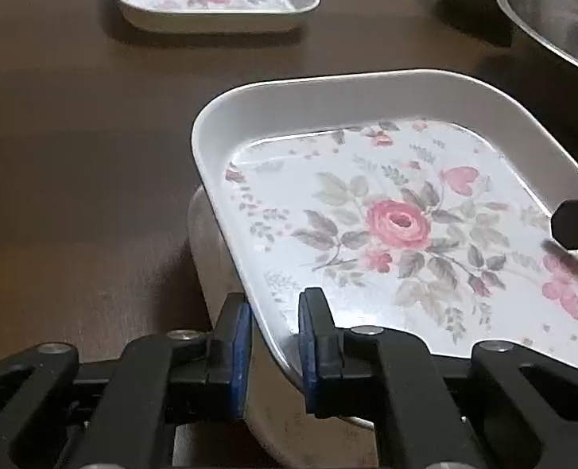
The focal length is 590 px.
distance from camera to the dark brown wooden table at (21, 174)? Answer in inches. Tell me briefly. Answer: Maybe 10 in.
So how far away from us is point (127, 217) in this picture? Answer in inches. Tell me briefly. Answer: Looks like 10 in.
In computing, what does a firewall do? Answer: Filters network traffic to block unwanted connections
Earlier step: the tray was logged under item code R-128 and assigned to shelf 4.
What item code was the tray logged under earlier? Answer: R-128
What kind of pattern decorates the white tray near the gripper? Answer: Pink flowers with grayish-green leaves
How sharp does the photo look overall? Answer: Somewhat soft and slightly grainy
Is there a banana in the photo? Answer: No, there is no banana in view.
